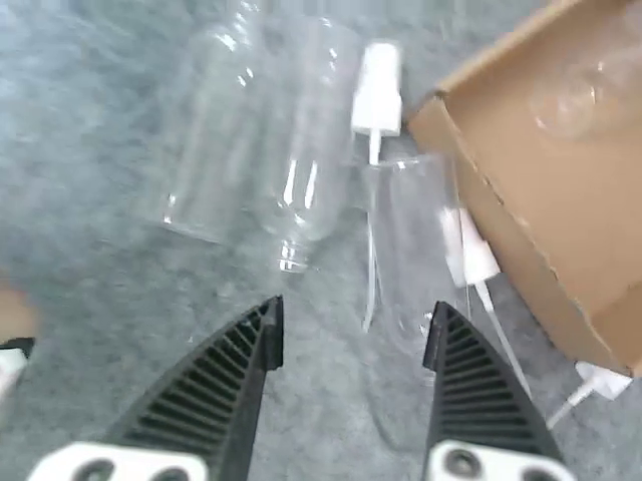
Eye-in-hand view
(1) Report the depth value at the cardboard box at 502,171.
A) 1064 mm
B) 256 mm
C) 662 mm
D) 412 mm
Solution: B
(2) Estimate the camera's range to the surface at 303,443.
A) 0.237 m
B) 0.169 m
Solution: A
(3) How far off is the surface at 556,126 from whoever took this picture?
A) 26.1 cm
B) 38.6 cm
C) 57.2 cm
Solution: A
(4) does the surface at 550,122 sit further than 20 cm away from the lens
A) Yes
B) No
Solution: A
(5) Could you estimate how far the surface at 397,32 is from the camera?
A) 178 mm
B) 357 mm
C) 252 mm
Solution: C
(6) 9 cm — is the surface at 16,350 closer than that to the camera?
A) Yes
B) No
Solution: B
